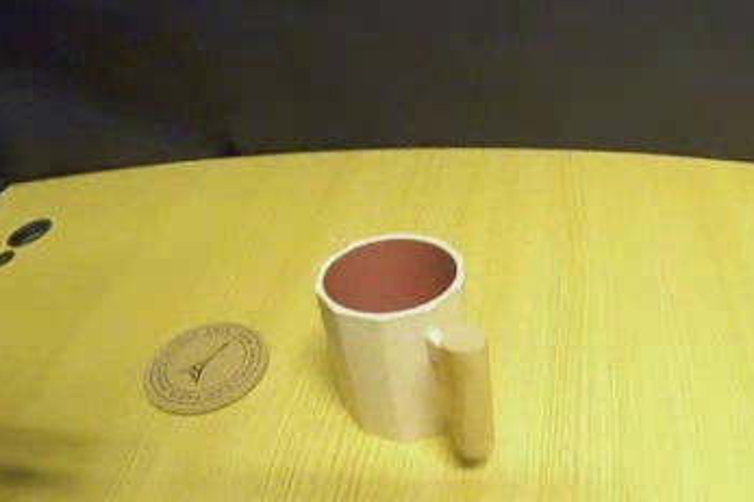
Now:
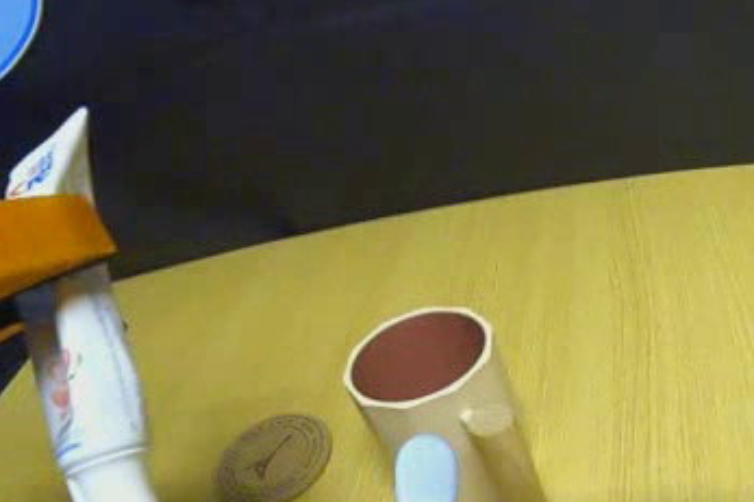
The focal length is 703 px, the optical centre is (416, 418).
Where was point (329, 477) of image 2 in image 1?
[265, 386]
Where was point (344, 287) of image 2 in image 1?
[283, 212]
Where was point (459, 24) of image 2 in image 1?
out of view
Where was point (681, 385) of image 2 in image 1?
[609, 343]
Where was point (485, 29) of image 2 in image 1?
out of view
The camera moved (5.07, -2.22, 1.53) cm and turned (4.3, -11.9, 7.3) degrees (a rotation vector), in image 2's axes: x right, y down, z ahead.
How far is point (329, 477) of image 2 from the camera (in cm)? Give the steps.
Same point in image 1: (265, 386)
Lens distortion: too large to triangulate
Depth by eye ≈ 43.7 cm
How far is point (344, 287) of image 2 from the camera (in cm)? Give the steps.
Same point in image 1: (283, 212)
Lens distortion: too large to triangulate
Depth by eye ≈ 61.3 cm
